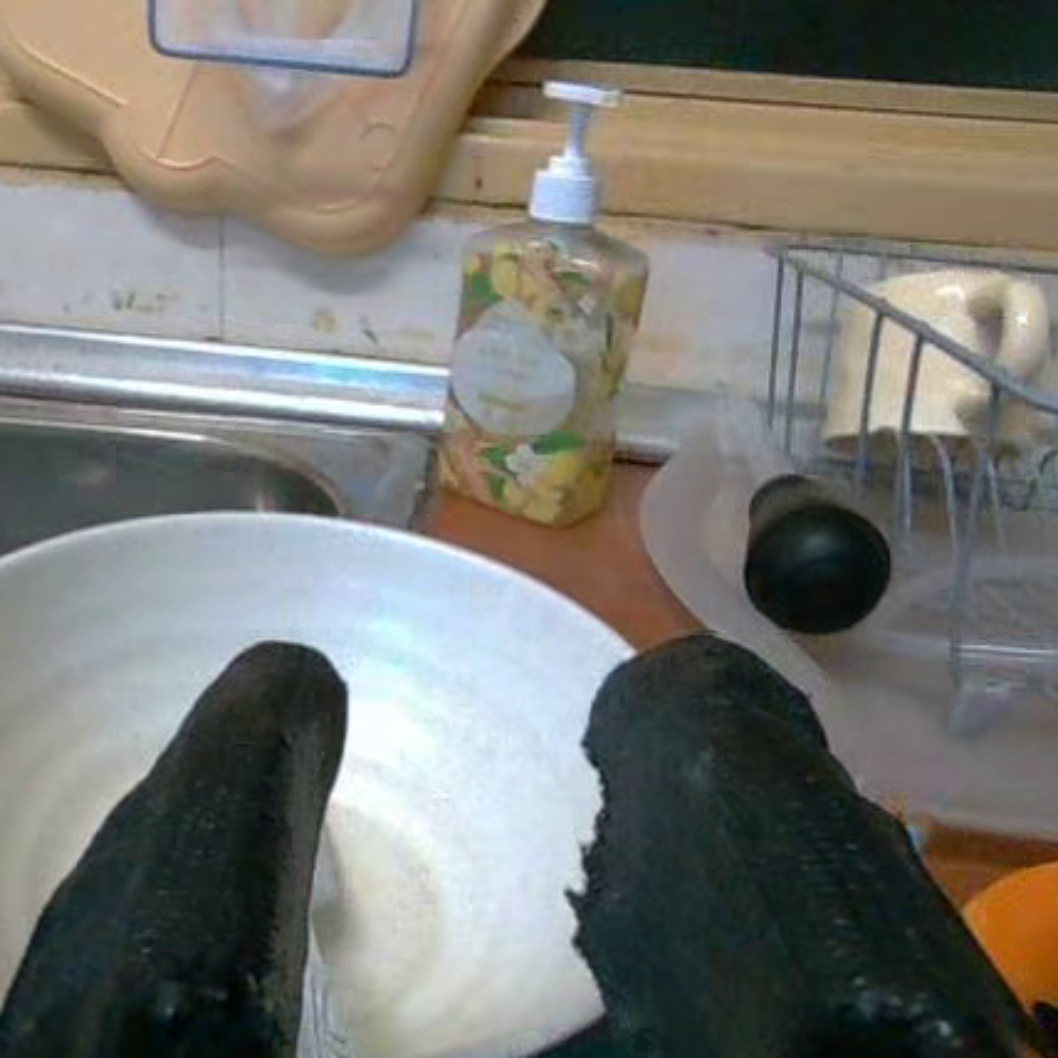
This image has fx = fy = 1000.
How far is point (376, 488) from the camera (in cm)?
47.7
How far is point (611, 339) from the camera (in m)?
0.427
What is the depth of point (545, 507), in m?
0.456
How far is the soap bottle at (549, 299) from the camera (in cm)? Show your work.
Actual size: about 18.0 cm
Opposite edges: (514, 513), (585, 86)
Size in pixels = sqrt((585 - 514)^2 + (513 - 86)^2) = 433 px
Distance = focal length * actual size / size in pixels = 1000 * 18.0 / 433 = 41.6 cm
